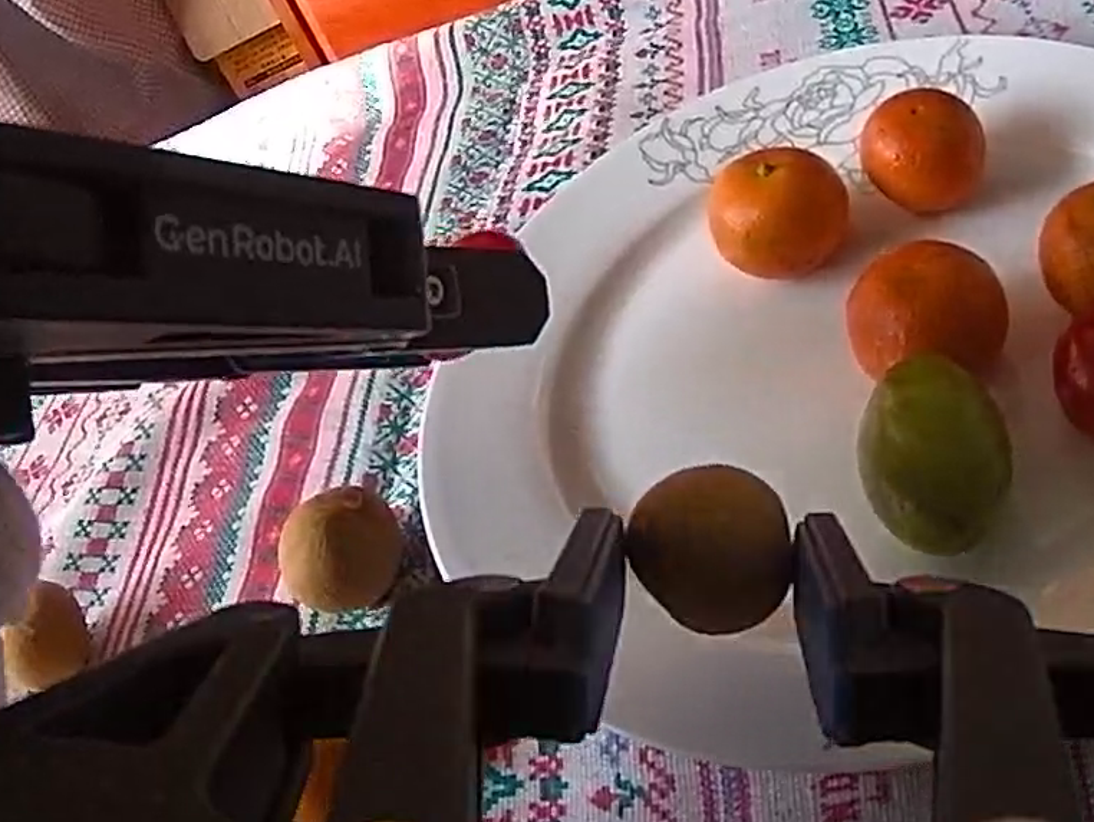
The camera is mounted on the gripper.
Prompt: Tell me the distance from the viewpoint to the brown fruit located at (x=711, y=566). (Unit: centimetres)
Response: 13.7 cm

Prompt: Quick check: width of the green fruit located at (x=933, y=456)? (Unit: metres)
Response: 0.030 m

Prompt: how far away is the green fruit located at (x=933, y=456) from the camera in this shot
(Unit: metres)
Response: 0.175 m

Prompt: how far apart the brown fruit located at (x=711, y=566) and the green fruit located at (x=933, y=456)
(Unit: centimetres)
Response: 5.3 cm

